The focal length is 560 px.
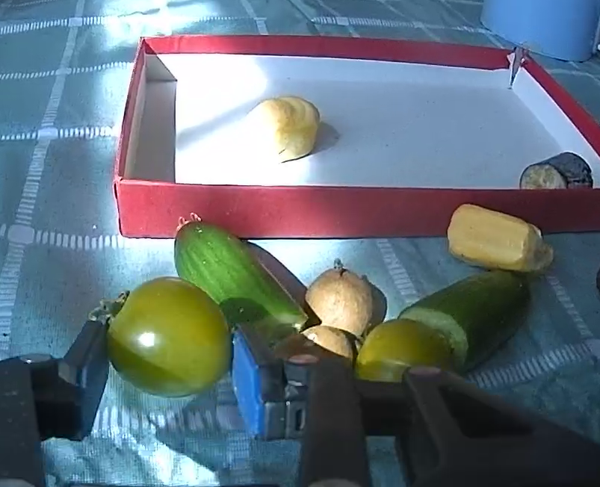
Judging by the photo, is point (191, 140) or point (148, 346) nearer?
point (148, 346)

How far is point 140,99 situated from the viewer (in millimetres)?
343

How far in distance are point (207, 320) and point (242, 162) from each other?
0.610ft

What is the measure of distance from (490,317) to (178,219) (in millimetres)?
146

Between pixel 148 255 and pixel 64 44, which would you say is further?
pixel 64 44

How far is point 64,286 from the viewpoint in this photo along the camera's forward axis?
0.742 feet

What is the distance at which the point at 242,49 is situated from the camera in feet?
1.29

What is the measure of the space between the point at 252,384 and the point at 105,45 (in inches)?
16.23

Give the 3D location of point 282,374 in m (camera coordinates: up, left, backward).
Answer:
(-0.026, 0.003, -0.109)

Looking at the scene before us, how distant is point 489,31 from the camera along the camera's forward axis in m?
0.59

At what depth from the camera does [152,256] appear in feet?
0.83

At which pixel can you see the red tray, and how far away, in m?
(377, 212), 0.269 m

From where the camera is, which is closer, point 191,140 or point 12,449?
point 12,449

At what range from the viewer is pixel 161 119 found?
13.57 inches

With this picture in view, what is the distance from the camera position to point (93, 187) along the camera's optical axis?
286mm

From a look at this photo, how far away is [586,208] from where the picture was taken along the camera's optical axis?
29.5 cm

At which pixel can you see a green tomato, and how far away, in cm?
(169,335), 13.8 cm

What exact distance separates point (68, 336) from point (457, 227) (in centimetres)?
18.2

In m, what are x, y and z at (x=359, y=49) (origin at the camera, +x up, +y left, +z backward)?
(0.146, -0.050, -0.410)
